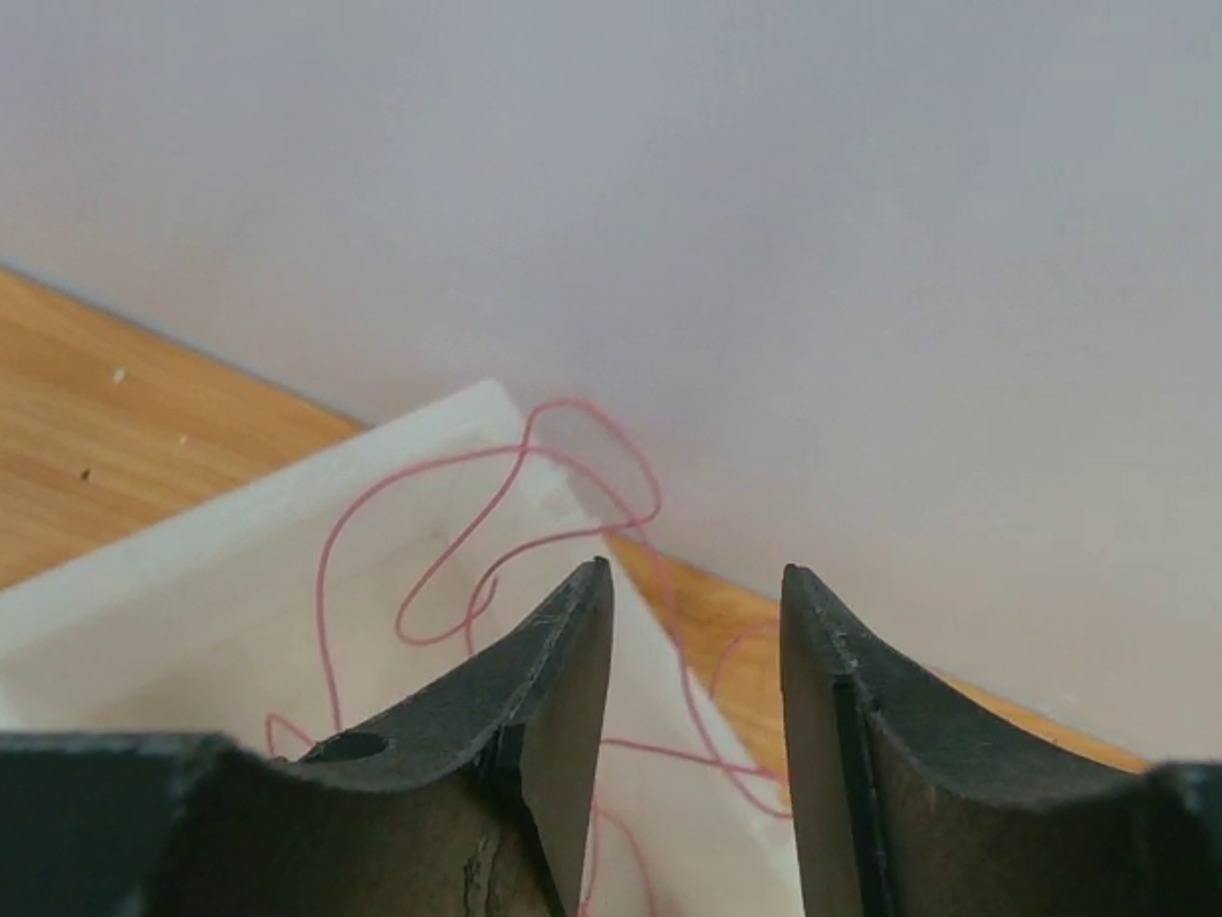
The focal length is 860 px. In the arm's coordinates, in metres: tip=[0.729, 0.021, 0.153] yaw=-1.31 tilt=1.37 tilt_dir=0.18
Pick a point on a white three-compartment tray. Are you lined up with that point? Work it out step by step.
White three-compartment tray: pixel (151, 640)
Where the gripper would land if lowered vertically: (541, 715)
Error right in the picture ≈ -0.093 m
Error up in the picture ≈ -0.001 m
Picture right, in the arm's axes = (cos(yaw), sin(yaw)) = (cos(-1.31), sin(-1.31)) = (0.258, -0.966)
Picture up, in the arm's axes = (-sin(yaw), cos(yaw)) = (0.966, 0.258)
Move = error right * picture right + error up * picture up = -0.093 * (0.258, -0.966) + (-0.001) * (0.966, 0.258) = (-0.025, 0.090) m
Target = tip + move = (0.729, 0.021) + (-0.025, 0.090) = (0.704, 0.111) m
Length of the move = sqrt((-0.025)^2 + 0.090^2) = 0.093 m
Lined up (within 0.02 m)? 0.093 >= 0.02, so no
